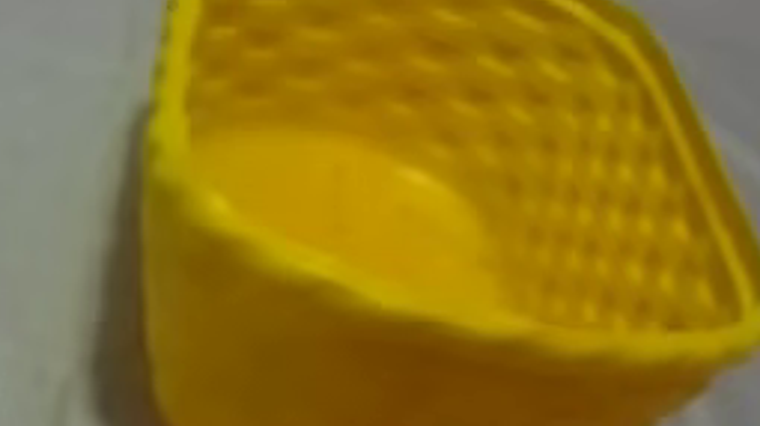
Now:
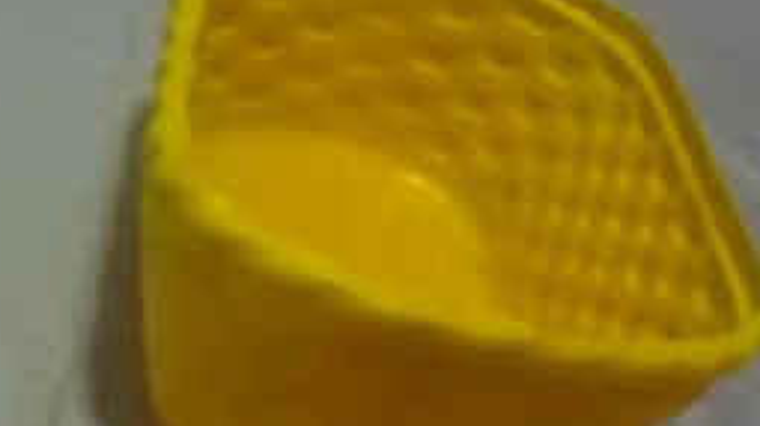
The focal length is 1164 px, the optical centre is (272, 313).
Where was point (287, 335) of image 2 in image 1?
[289, 333]
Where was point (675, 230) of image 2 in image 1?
[677, 222]
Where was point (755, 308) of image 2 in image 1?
[758, 299]
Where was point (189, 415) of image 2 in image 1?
[193, 415]
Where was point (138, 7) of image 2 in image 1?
[137, 8]
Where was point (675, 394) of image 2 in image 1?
[679, 387]
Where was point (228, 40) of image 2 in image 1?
[226, 39]
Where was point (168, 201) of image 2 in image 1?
[168, 201]
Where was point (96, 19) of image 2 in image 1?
[96, 21]
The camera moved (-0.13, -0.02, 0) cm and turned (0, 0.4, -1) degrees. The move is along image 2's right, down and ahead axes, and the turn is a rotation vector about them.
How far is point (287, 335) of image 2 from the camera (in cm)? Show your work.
Same point in image 1: (289, 333)
Lens distortion: small
With the camera's turn undone = (289, 333) rotated by (0, -0.4, 1) degrees = (281, 333)
Shift in x = 281 − 287 = -6 px, too small to triangulate
Depth by eye ≈ 27.0 cm
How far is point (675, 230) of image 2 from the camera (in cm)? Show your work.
Same point in image 1: (677, 222)
Lens distortion: too large to triangulate
Depth by eye ≈ 36.4 cm
